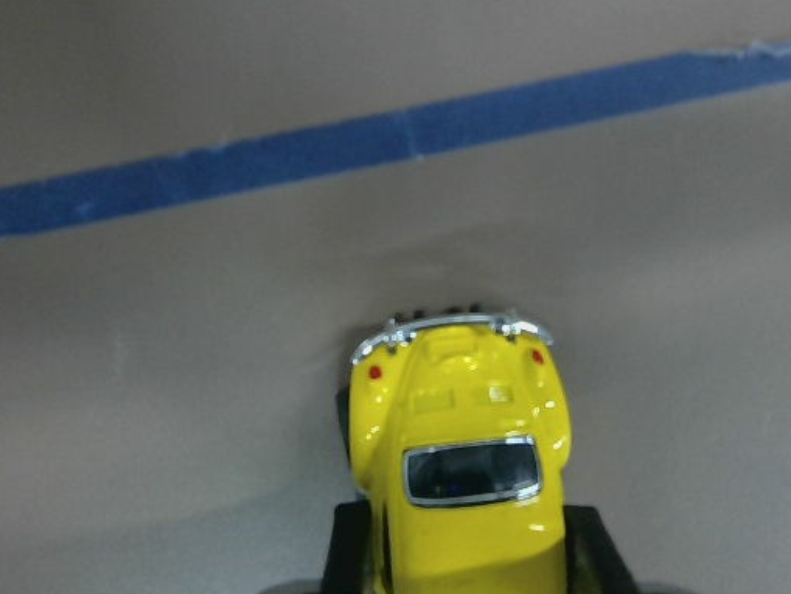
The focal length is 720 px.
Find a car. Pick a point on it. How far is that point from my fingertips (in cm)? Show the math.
Where the fingertips would meet: at (464, 549), depth ≈ 16.0 cm
Car: at (457, 426), depth ≈ 14.0 cm
Ahead = object depth - fingertip depth = 14.0 - 16.0 = -2.0 cm
Right of the fingertips ≈ -0.3 cm
Down from the fingertips ≈ -3.1 cm
Straight-line distance = √(ahead² + right² + down²) = √((-2.0)² + (-0.3)² + (-3.1)²) = 3.7 cm
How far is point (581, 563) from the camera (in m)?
0.130
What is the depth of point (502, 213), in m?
0.155
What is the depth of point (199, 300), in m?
0.155
